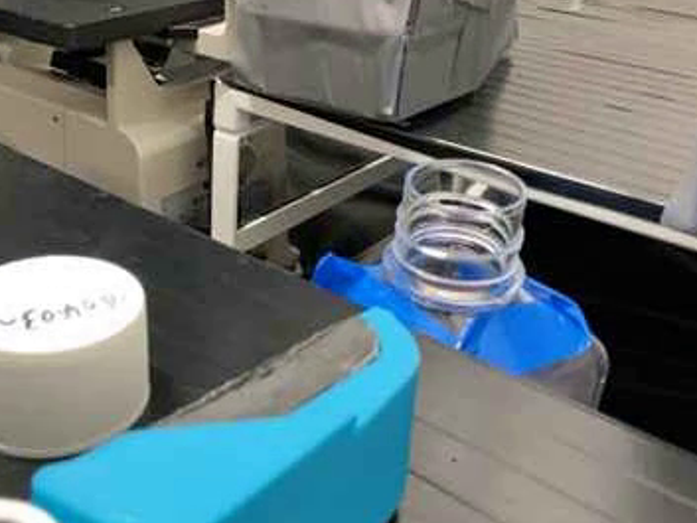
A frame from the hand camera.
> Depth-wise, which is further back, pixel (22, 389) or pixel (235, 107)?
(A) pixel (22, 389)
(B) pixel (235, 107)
(B)
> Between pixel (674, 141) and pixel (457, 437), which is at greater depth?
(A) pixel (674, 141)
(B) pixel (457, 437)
(A)
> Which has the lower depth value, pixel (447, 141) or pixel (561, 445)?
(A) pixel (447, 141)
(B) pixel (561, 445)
(B)
